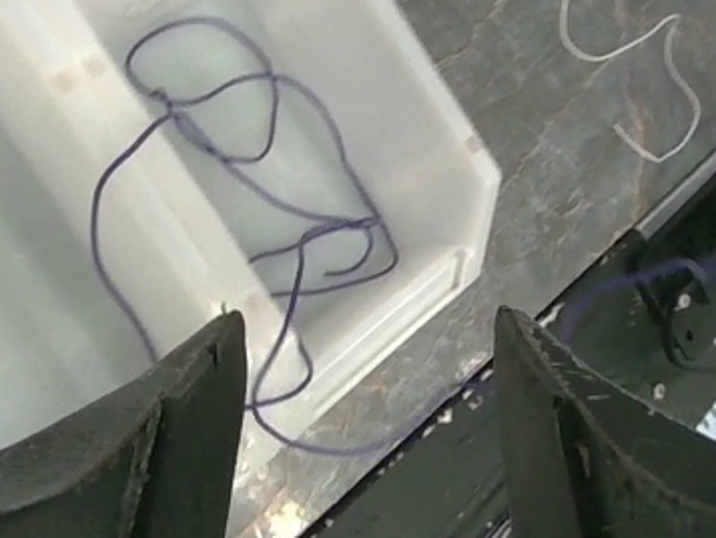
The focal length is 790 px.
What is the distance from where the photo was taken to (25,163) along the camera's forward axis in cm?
29.6

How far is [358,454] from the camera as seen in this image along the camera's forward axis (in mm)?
348

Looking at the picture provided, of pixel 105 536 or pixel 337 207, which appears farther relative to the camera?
pixel 337 207

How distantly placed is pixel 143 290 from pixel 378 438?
13.3cm

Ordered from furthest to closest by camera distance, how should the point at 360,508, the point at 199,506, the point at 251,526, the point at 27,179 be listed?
the point at 360,508
the point at 251,526
the point at 27,179
the point at 199,506

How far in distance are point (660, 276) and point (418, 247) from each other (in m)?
0.170

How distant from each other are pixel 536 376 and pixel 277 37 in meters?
0.272

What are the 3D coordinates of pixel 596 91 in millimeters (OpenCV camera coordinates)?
(141, -105, 455)

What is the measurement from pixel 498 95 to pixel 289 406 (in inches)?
8.77

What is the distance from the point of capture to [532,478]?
0.374 feet

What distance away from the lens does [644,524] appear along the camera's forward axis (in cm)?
6.7

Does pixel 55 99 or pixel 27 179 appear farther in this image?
pixel 27 179

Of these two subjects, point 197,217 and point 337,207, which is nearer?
point 197,217

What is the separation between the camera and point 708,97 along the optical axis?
1.656 feet

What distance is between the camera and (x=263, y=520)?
324 millimetres

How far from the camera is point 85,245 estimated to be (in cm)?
30.2

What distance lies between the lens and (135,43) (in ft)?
1.055

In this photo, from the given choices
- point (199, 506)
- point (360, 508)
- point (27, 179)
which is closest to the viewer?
point (199, 506)

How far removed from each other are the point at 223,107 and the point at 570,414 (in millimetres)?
270

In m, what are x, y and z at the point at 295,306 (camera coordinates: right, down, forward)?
(-0.027, 0.016, 0.343)

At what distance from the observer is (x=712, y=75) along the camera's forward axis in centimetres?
51.0

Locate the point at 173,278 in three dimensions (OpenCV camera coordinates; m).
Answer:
(-0.057, 0.003, 0.246)

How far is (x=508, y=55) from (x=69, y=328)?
0.882 ft
